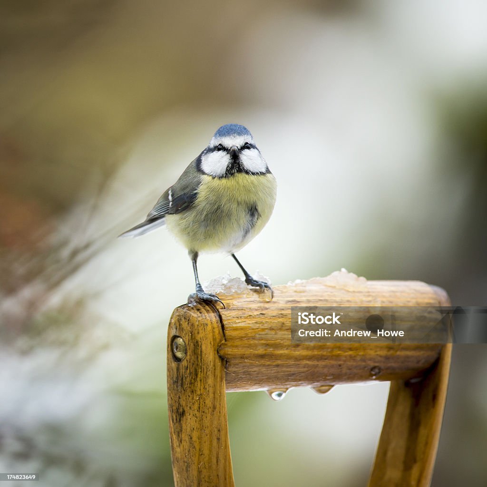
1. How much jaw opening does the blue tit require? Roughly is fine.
4 cm
